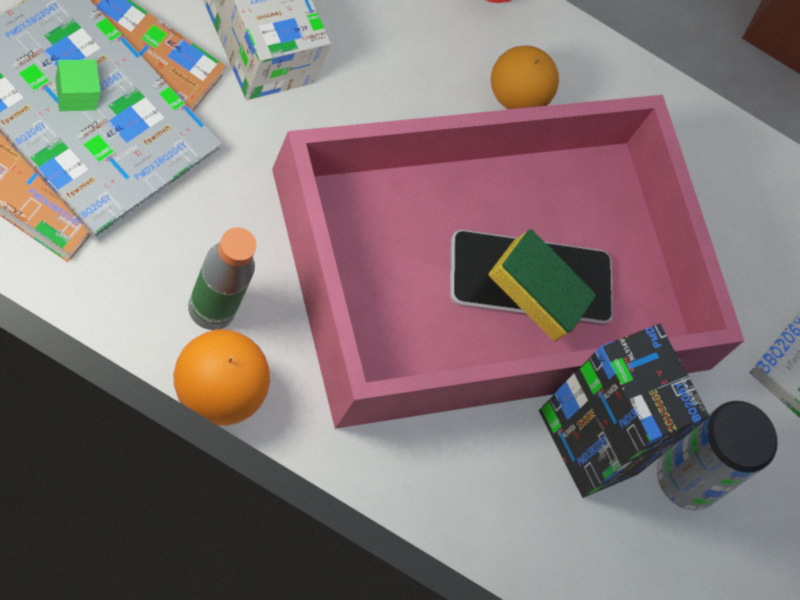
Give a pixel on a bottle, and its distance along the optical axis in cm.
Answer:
(223, 280), 147.3 cm

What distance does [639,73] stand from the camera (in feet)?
5.901

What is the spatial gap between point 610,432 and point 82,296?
0.476 meters

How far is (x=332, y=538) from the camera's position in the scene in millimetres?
1152

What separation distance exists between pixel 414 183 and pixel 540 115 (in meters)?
0.136

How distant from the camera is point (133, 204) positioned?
1559 millimetres

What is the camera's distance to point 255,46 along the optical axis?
5.261 feet

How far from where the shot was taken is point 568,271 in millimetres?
1631

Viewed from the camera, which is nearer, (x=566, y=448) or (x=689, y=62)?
(x=566, y=448)

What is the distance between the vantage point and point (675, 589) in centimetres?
158.1

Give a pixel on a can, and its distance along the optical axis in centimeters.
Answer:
(718, 455), 151.0 centimeters

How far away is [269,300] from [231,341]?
0.371 ft

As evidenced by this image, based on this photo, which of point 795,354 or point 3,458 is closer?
point 3,458

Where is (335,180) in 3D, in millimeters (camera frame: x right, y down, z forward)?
(-61, -113, 1653)

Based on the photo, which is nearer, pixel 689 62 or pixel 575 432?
pixel 575 432

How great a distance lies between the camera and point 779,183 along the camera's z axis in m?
1.789

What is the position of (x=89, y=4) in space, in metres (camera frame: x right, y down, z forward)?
(-0.288, -0.274, 1.629)

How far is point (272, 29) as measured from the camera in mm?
1616

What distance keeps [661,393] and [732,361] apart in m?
0.244
